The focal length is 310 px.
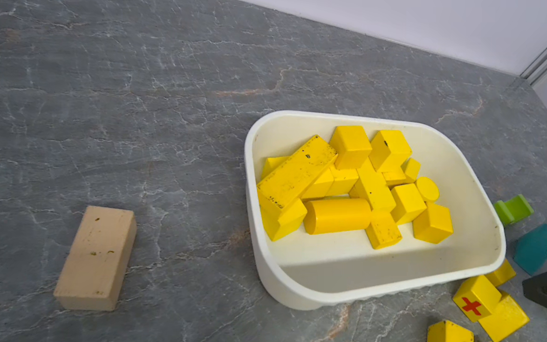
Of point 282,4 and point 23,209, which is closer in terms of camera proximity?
point 23,209

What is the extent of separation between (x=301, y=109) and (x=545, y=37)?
0.66 meters

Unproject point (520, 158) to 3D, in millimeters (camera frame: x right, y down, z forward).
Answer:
(420, -21, 479)

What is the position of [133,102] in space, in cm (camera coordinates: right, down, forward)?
(-13.4, -6.2, 34.0)

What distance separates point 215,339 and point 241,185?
0.433 feet

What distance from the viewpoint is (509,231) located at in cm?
37.3

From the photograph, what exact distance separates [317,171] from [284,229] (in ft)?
0.18

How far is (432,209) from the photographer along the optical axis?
0.31m

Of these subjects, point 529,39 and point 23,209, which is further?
point 529,39

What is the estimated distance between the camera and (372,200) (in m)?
0.30

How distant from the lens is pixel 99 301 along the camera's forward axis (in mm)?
214

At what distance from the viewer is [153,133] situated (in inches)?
12.76

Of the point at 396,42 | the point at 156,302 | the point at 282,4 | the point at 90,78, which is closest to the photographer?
the point at 156,302

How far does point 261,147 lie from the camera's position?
29.1cm

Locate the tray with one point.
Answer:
(378, 293)

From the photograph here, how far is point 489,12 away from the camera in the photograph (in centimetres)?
58.4

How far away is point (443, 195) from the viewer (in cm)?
33.7

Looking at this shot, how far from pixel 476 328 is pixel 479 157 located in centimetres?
26.3
